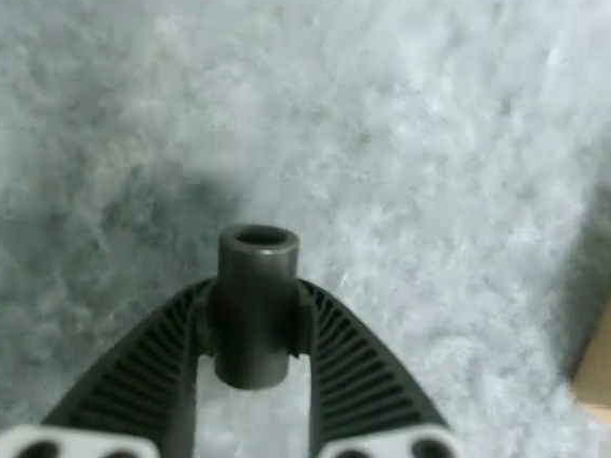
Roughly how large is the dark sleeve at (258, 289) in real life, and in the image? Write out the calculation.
Actual size ≈ 3.9 cm
Edges: (258, 225), (258, 388)
Apparent size = 388 - 225 = 163 px
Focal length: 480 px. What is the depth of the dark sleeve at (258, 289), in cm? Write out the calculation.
Distance = focal length × actual size / apparent size = 480 × 3.9 / 163 = 11.5 cm
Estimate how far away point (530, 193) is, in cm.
17.5
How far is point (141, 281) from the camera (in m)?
0.134
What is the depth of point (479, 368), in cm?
15.4
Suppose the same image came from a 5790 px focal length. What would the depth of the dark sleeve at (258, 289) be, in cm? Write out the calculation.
Distance = focal length × actual size / apparent size = 5790 × 3.9 / 163 = 138.5 cm
